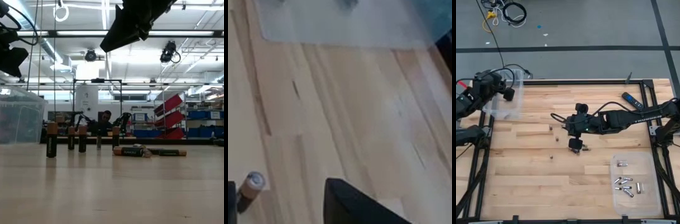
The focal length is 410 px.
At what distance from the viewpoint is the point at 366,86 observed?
0.45 metres

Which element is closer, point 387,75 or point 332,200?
point 332,200

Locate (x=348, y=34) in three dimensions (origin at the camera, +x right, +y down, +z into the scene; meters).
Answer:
(0.007, -0.082, 0.457)

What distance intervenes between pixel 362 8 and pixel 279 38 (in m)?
0.09

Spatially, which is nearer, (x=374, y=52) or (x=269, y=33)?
(x=269, y=33)

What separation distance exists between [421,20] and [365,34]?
5.8cm

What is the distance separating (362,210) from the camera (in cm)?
8.8

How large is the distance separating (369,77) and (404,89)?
41mm

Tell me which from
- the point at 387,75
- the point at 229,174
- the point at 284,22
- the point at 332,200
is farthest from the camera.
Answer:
the point at 387,75

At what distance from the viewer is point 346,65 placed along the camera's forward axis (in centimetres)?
45.5

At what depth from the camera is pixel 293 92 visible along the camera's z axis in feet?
1.32

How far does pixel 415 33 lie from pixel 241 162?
257 millimetres

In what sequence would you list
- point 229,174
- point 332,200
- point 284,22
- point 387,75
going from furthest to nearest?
point 387,75 → point 284,22 → point 229,174 → point 332,200

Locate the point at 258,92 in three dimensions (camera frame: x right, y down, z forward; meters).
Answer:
(-0.076, -0.018, 0.383)

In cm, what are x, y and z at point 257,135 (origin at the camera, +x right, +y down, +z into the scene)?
(-7.2, 2.1, 35.6)

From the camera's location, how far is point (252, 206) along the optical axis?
0.32m

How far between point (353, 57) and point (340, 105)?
7.2 cm

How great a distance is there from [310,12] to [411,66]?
14.7cm

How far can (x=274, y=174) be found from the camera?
0.34 metres

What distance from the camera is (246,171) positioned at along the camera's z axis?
1.090 feet

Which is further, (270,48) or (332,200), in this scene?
(270,48)

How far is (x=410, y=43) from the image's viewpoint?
1.657ft

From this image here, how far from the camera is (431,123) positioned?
0.46 m
